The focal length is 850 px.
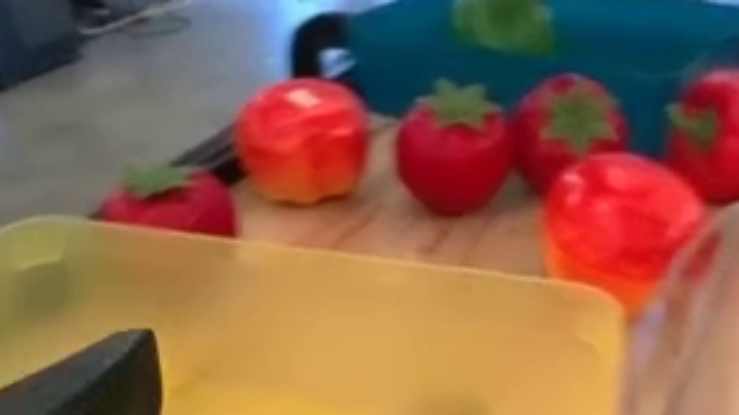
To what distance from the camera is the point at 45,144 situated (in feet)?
9.293

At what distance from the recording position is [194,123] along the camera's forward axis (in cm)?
294.8

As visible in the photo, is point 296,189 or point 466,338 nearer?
point 466,338

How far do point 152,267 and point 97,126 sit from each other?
2.762 meters

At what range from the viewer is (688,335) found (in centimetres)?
37.3

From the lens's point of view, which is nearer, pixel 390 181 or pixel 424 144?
pixel 424 144

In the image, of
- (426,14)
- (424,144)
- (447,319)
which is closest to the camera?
(447,319)

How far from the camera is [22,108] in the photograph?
10.346 ft

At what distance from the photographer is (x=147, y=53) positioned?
145.96 inches

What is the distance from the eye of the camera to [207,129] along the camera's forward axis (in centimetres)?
289.1

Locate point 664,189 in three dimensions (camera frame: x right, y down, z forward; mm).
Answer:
(135, -8, 383)

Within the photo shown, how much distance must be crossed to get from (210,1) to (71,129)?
1696 millimetres

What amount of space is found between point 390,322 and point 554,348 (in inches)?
2.46

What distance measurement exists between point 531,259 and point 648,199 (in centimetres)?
7.8

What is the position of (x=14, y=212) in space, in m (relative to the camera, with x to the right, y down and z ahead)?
(-1.000, 0.015, 2.400)

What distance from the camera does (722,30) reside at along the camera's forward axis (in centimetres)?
62.8

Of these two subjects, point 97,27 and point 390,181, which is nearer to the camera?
point 390,181

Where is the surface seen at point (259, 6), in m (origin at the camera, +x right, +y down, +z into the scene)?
(-0.556, -1.023, 4.344)

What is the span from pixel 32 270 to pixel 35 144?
8.743ft

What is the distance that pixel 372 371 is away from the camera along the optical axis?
0.337 meters

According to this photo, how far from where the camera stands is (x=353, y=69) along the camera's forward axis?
0.635 m

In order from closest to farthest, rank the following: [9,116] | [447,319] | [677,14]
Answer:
[447,319]
[677,14]
[9,116]

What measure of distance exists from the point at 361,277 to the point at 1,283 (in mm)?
157
